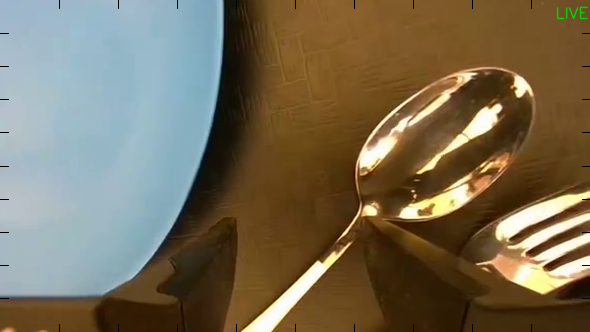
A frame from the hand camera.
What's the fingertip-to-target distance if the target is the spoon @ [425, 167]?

0.044 m

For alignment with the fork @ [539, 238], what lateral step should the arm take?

Right 0.068 m

